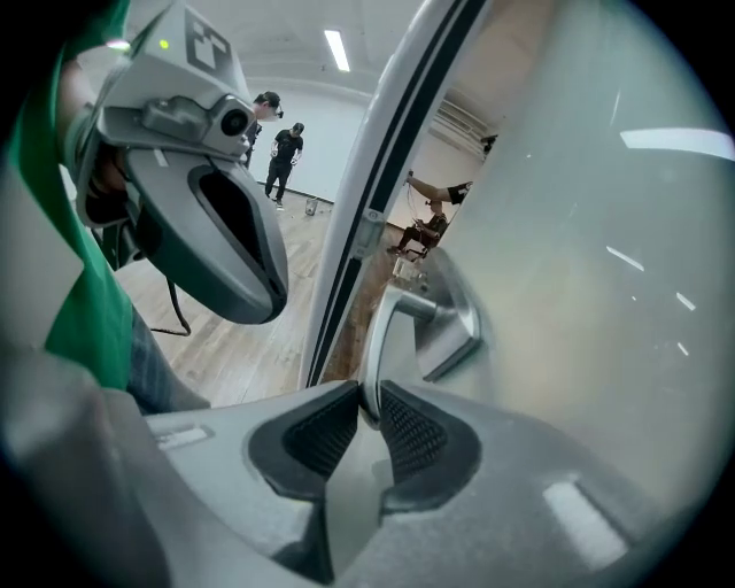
Q1. What's the range from the camera to the spot at pixel (363, 190) in centimetres? Reply in plain English.
A1. The range from the camera to the spot at pixel (363, 190) is 18.6 cm.

Q2. What distance is there between the spot at pixel (260, 361) and the spot at pixel (311, 153) in centimetres? Reply in plain English.
A2. The actual distance between the spot at pixel (260, 361) and the spot at pixel (311, 153) is close to 422.0 cm.

Q3. Report the depth value at the spot at pixel (260, 361). Answer in centimetres. Reply in plain English.
A3. The image puts the spot at pixel (260, 361) at a depth of 93.7 cm.

Q4. Tell me how much more distant the spot at pixel (391, 249) is than the spot at pixel (364, 402). Answer in centimetres. Reply in plain English.
A4. The difference in camera distance, the spot at pixel (391, 249) minus the spot at pixel (364, 402), is 311.8 cm.

Q5. Tell me the distance between the spot at pixel (364, 402) and the spot at pixel (363, 190). Answer in centimetres. Reply in plain English.
A5. The spot at pixel (364, 402) and the spot at pixel (363, 190) are 20.9 cm apart.

Q6. From where the camera is, is the spot at pixel (310, 141) the more distant one compared to the spot at pixel (246, 373)? Answer yes or no.
A6. yes

Q7. If I'm looking through this camera, how far away is the spot at pixel (311, 153) in centimetres? Reply in plain English.
A7. The spot at pixel (311, 153) sits 314.7 cm from the camera.

